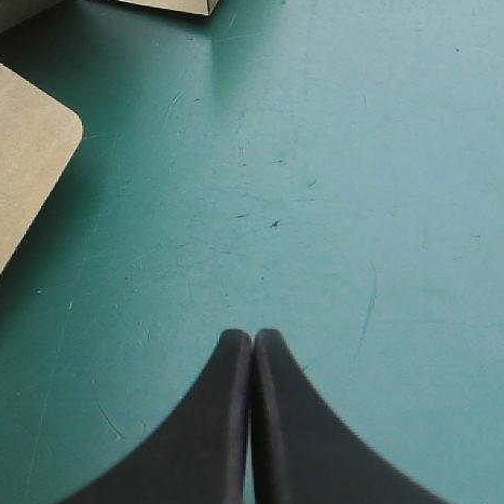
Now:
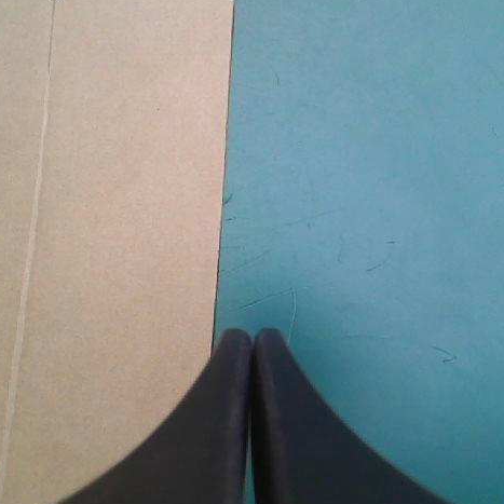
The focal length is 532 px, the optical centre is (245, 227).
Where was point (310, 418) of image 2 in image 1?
on the gripper
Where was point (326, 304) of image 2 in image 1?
[409, 285]
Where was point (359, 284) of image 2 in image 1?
[445, 270]
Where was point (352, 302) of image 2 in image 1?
[437, 286]
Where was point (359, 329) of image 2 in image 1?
[446, 313]
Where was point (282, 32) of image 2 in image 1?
[369, 67]
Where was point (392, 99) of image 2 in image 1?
[471, 123]
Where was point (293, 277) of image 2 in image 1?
[374, 256]
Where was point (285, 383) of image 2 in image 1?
on the gripper
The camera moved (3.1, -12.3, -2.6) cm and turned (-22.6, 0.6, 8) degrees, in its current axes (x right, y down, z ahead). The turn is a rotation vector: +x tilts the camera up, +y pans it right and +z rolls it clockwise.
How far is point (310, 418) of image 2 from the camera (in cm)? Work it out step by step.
Match in image 1: it moves with the camera, so can't triangulate
Depth: about 8.2 cm
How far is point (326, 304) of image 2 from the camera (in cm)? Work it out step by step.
Match in image 1: (409, 285)
Lens distortion: small
With the camera's turn undone = (409, 285) rotated by (22.6, -0.6, -8) degrees = (402, 47)
Disparity in y = 47 - 304 = -257 px
Pixels from centre = 47 - 227 = -180 px
Depth = (focal length * move down - pixels from centre * move ahead) / disparity = (532 * (-12.3) - (-180) * (-2.6)) / (-257) = (-6543.6 - 468) / (-257) = -7011.6 / (-257) = 27.3 cm
